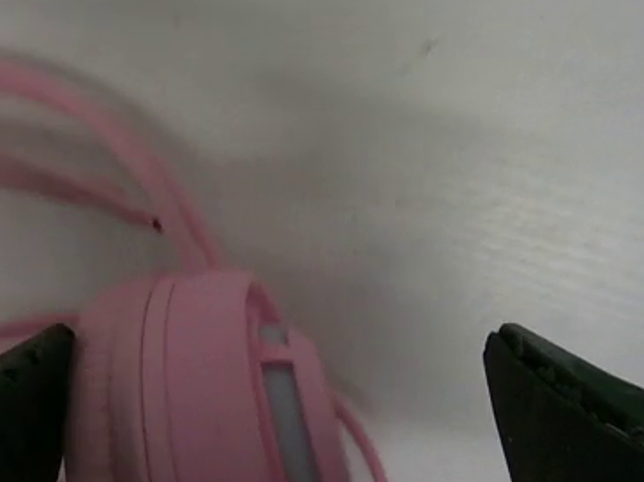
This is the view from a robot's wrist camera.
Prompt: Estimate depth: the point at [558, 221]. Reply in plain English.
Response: Its depth is about 202 millimeters.

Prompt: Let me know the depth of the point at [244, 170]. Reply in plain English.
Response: The camera is 199 millimeters from the point at [244, 170].

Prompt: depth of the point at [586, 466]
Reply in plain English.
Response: Close to 103 millimeters.

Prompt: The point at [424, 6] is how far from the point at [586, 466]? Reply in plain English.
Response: roughly 132 millimeters

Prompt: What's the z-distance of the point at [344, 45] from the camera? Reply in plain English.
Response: Looks like 193 millimeters.

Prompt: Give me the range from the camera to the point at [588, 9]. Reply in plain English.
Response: 192 millimeters from the camera.

